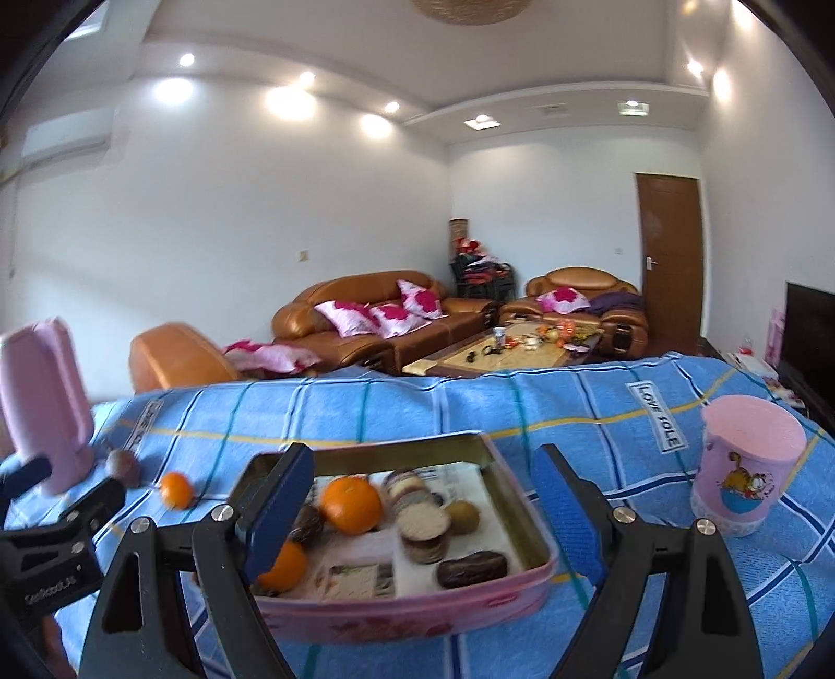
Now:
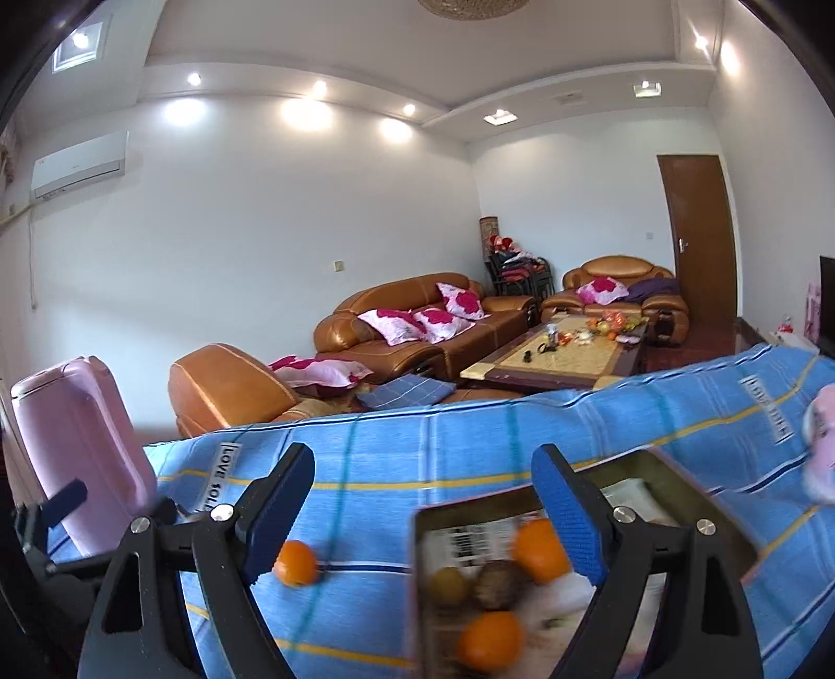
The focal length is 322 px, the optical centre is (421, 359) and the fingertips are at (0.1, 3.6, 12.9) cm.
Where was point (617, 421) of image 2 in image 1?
[464, 408]
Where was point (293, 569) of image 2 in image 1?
[171, 492]
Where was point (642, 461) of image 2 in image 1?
[475, 446]
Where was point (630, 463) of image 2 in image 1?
[464, 447]
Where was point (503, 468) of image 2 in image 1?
[348, 435]
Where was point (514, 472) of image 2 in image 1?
[357, 440]
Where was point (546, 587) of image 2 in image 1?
[350, 539]
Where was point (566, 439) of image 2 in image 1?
[408, 417]
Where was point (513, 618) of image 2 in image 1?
[306, 553]
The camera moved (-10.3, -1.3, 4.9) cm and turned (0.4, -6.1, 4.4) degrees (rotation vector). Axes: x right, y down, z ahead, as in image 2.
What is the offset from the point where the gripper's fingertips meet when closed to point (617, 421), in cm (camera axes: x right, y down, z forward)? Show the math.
In image 1: (464, 408)
Lens distortion: too large to triangulate
Estimated depth ≈ 25.4 cm
Right of the camera ≈ 18.2 cm
Down from the camera ≈ 5.7 cm
From the fingertips = (right, down, depth) − fingertips = (18.2, 5.7, 25.4) − (0.1, 3.6, 12.9) = (18.1, 2.1, 12.5) cm
If I closed now, would that point be between the fingertips? no
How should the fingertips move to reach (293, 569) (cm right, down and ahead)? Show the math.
In image 1: (171, 492)
Lens distortion: too large to triangulate
Estimated depth ≈ 18.3 cm
Right of the camera ≈ -9.3 cm
Down from the camera ≈ 15.2 cm
From the fingertips = (right, down, depth) − fingertips = (-9.3, 15.2, 18.3) − (0.1, 3.6, 12.9) = (-9.4, 11.6, 5.4) cm
If I closed now, would that point be between the fingertips? no
